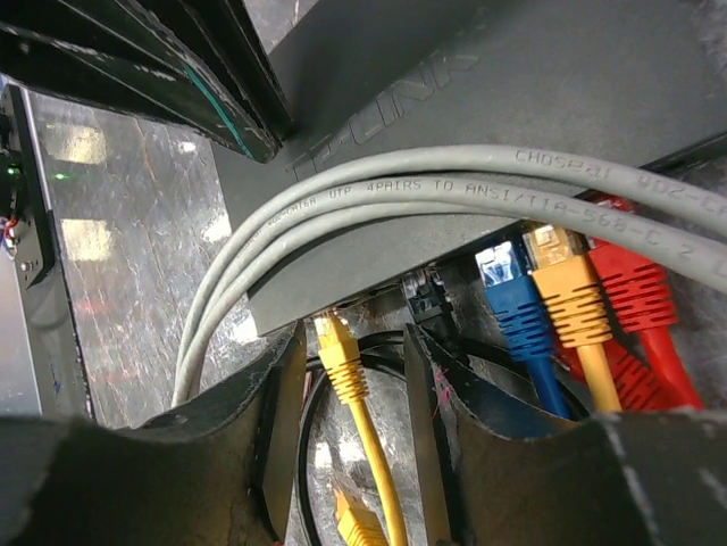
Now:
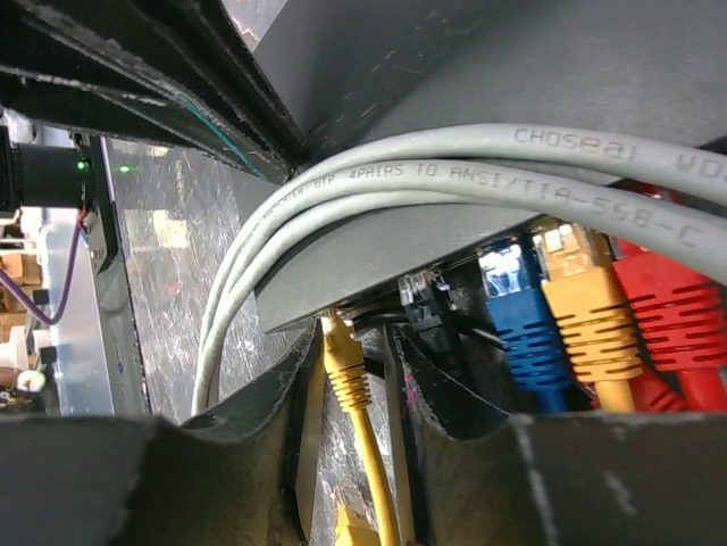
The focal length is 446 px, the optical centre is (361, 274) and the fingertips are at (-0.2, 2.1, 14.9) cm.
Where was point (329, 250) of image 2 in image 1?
[333, 254]
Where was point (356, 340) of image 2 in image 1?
[352, 337]
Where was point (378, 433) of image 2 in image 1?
[376, 420]
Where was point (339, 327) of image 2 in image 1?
[336, 326]
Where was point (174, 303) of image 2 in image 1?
[131, 314]
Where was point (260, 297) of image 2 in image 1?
[254, 299]
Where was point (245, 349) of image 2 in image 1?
[220, 357]
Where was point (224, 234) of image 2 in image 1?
[195, 245]
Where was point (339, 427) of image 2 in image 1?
[325, 422]
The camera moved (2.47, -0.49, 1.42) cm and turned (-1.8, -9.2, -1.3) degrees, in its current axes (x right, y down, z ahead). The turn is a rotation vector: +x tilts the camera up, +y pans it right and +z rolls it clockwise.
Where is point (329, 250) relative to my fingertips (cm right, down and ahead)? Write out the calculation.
Match in image 1: (333, 254)
Lens distortion: small
With the camera's turn undone = (333, 254) rotated by (1.8, 9.2, 1.3) degrees = (405, 240)
Disparity in x = 405 - 329 = 76 px
Pixels from centre = 405 - 361 = 44 px
Depth = (focal length × move right - pixels from centre × move ahead) / disparity = (446 × 2.47 - 44 × 1.42) / 76 = (1101.62 - 62.48) / 76 = 1039.14 / 76 = 13.7 cm
Right of the camera = (x - centre x) × depth / focal length = (329 - 361) × 13.7 / 446 = -1.0 cm
Down from the camera = (y - centre y) × depth / focal length = (250 - 274) × 13.7 / 446 = -0.7 cm
From the fingertips = (right, down, depth) - fingertips = (-1.0, -0.7, 13.7) - (-0.2, 2.1, 14.9) = (-0.8, -2.8, -1.2) cm
Between the fingers? no
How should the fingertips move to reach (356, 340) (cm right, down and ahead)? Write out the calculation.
Match in image 1: (352, 337)
Lens distortion: small
With the camera's turn undone = (352, 337) rotated by (1.8, 9.2, 1.3) degrees = (423, 324)
Disparity in x = 423 - 356 = 67 px
Pixels from centre = 423 - 361 = 62 px
Depth = (focal length × move right - pixels from centre × move ahead) / disparity = (446 × 2.47 - 62 × 1.42) / 67 = (1101.62 - 88.04) / 67 = 1013.58 / 67 = 15.1 cm
Right of the camera = (x - centre x) × depth / focal length = (356 - 361) × 15.1 / 446 = -0.2 cm
Down from the camera = (y - centre y) × depth / focal length = (340 - 274) × 15.1 / 446 = 2.2 cm
From the fingertips = (right, down, depth) - fingertips = (-0.2, 2.2, 15.1) - (-0.2, 2.1, 14.9) = (0.0, 0.1, 0.2) cm
Between the fingers? yes
